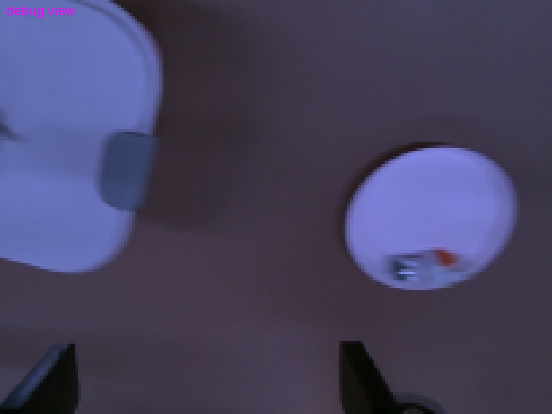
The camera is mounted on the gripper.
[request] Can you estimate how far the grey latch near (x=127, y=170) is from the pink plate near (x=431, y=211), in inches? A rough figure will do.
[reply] That's roughly 14 inches.
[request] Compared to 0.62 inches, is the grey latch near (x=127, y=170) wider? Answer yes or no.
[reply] yes
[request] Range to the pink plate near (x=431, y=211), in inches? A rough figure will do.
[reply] Depth: 20 inches.
